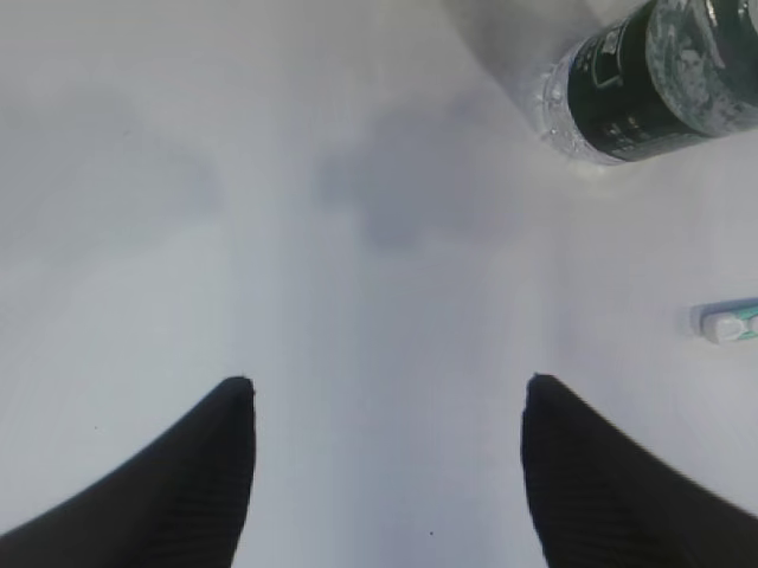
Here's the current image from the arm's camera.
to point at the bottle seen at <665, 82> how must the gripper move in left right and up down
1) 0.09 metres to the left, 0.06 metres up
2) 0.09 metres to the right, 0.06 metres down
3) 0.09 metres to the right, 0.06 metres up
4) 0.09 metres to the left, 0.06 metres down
3)
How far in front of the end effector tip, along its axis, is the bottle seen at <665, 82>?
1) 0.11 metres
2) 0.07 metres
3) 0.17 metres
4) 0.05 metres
1)
